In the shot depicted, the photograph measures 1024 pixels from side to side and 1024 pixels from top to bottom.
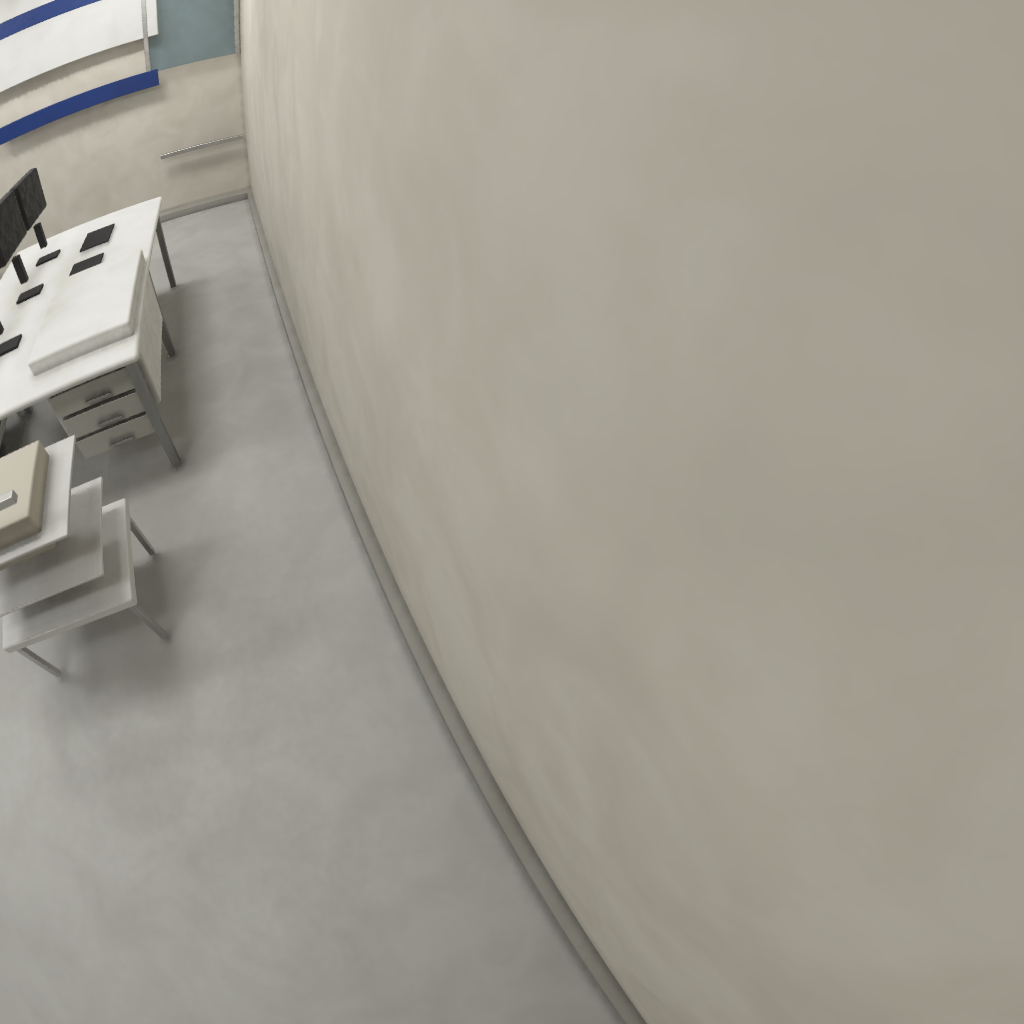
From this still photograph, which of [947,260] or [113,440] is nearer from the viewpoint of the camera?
[947,260]

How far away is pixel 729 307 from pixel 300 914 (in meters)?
2.037

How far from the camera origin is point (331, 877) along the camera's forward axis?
141.1cm

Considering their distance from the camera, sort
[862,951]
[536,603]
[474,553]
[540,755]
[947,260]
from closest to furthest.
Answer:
[947,260]
[862,951]
[536,603]
[474,553]
[540,755]

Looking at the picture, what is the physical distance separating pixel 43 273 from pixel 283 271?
1701 mm

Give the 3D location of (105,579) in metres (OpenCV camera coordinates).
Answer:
(-1.522, 0.253, 1.499)

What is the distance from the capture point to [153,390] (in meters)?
2.000

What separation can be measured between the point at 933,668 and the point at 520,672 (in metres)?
0.775

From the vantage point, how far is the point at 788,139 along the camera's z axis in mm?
198

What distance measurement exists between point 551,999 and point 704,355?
203.5 cm

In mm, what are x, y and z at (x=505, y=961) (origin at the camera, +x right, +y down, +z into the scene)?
(-23, 1564, 1311)

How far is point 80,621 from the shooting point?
1.399 m

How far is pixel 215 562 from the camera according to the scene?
204.6cm

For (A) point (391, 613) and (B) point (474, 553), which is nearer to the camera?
(B) point (474, 553)

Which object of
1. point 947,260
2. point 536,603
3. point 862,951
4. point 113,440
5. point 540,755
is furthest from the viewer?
point 113,440

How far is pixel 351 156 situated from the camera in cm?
87.0

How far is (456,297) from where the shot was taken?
64.5 centimetres

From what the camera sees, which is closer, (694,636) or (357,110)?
(694,636)

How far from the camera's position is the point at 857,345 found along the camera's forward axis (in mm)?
218

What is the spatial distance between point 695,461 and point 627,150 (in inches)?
9.35

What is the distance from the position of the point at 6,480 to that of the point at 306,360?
1890mm

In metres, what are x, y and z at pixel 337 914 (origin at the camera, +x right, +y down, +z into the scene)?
(-0.605, 1.396, 1.332)

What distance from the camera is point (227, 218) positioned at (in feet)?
13.370
